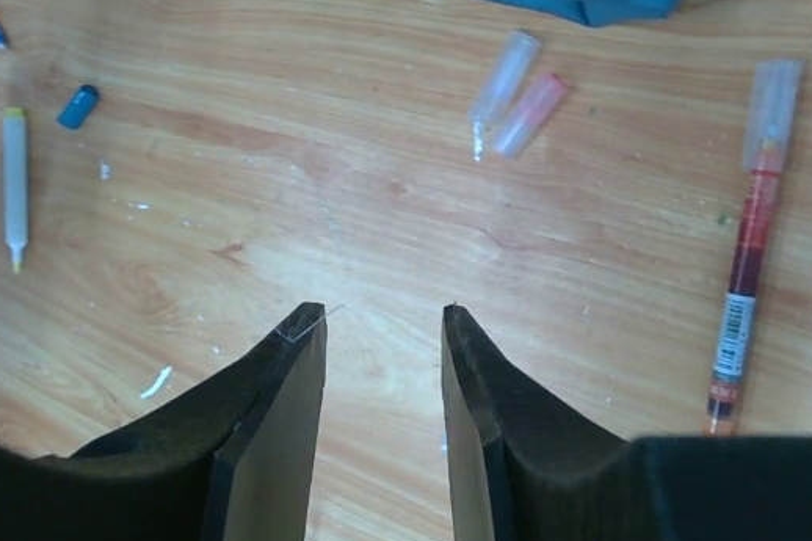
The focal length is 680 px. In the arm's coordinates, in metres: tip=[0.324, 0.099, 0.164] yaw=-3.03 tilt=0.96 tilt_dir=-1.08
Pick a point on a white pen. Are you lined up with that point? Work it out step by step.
White pen: at (13, 126)
Going straight down, the gripper lands at: (569, 280)
Gap right in the picture ~ -0.376 m
Gap up in the picture ~ 0.091 m
Picture right, in the arm's axes = (cos(yaw), sin(yaw)) = (cos(-3.03), sin(-3.03)) = (-0.994, -0.111)
Picture up, in the arm's axes = (-sin(yaw), cos(yaw)) = (0.111, -0.994)
Move = gap right * picture right + gap up * picture up = -0.376 * (-0.994, -0.111) + 0.091 * (0.111, -0.994) = (0.384, -0.049) m
Target = tip + move = (0.324, 0.099) + (0.384, -0.049) = (0.708, 0.050) m
Distance to move = sqrt(0.384**2 + (-0.049)**2) = 0.387 m
Lined up (within 0.02 m)? 0.387 >= 0.02, so no
